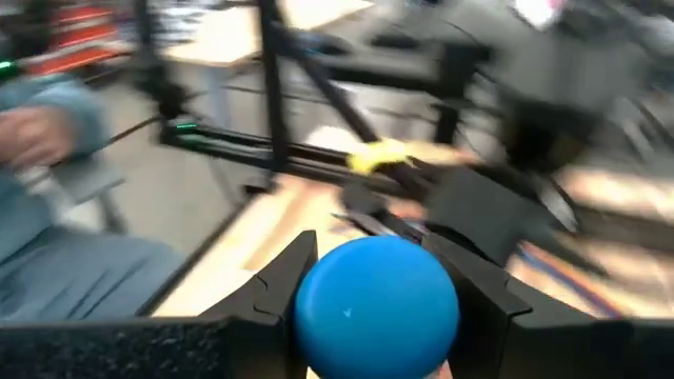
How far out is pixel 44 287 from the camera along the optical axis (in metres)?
0.54

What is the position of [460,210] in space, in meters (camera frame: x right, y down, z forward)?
(0.074, 0.012, 0.211)

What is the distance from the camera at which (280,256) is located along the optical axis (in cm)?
8.4

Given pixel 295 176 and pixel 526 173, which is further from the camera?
pixel 295 176

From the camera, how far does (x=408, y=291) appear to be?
6.8cm

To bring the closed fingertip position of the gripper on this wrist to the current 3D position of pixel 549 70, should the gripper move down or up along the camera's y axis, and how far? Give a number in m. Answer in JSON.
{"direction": "up", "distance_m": 0.083}

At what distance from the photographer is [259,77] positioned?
486mm

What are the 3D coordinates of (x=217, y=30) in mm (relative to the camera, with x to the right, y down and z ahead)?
(-682, -886, 1855)

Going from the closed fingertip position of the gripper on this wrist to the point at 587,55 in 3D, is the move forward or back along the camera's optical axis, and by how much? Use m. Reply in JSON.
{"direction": "forward", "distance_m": 0.074}

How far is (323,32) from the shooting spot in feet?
2.69

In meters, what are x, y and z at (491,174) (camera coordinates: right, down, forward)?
(0.101, -0.011, 0.229)

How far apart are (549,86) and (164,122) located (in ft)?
2.07

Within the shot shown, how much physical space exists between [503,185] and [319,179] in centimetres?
37.3

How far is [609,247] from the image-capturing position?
0.45m

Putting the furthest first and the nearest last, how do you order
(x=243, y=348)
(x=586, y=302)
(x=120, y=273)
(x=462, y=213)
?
(x=120, y=273)
(x=586, y=302)
(x=462, y=213)
(x=243, y=348)

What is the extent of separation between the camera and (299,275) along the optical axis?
0.246 ft

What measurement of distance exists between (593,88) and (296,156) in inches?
18.75

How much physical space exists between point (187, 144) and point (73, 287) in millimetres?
301

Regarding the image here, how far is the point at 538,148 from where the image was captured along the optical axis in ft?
0.67

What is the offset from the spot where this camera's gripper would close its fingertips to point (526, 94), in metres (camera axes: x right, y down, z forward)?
(0.089, -0.071, 0.072)

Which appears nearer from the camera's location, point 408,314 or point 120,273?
point 408,314

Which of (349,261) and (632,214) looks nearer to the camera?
(349,261)

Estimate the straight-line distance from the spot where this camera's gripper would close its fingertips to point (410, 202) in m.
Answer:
0.42

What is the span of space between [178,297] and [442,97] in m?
0.64

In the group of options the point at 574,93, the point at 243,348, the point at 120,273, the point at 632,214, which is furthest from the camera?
the point at 120,273

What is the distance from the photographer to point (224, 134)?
2.157 ft

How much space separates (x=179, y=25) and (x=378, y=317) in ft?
6.24
